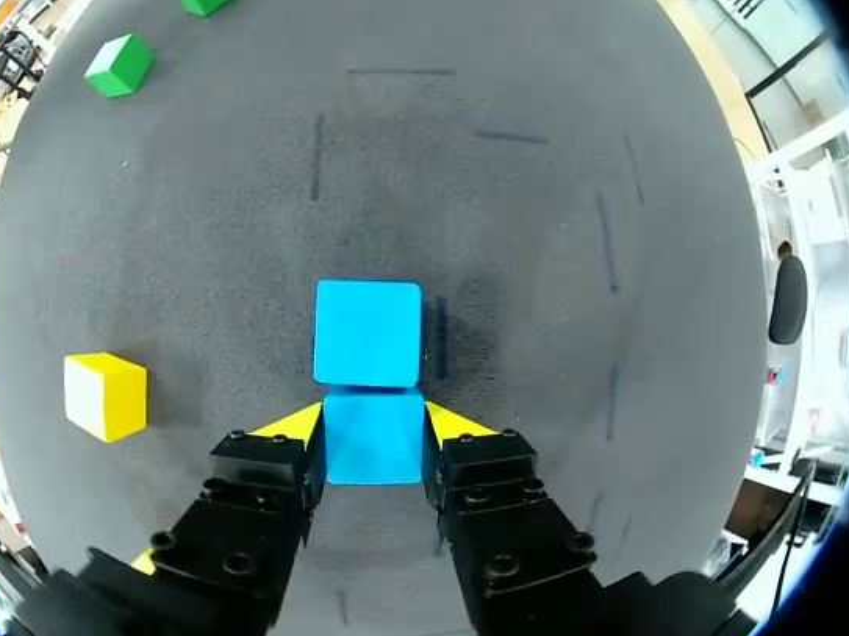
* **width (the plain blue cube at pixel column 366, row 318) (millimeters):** 29
